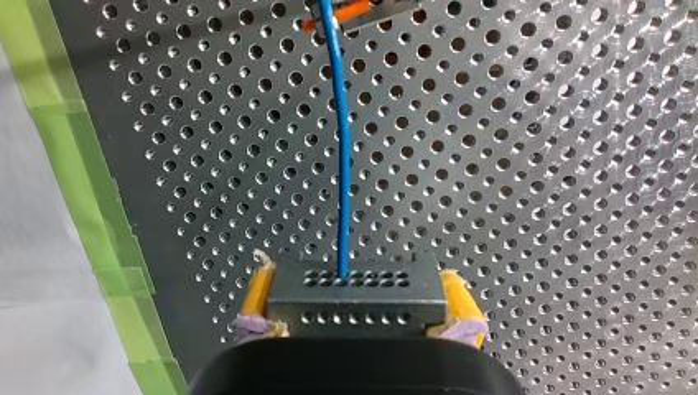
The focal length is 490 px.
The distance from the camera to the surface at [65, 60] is 0.31 meters.
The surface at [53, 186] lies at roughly 0.35 meters from the camera.
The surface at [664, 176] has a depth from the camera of 0.32 meters.
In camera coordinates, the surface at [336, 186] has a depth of 0.34 meters.
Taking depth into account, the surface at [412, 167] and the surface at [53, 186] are 0.25 meters apart.
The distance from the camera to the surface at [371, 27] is 0.29 meters.
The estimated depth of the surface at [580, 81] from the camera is 0.30 meters.
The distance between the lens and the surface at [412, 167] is 0.33 meters.
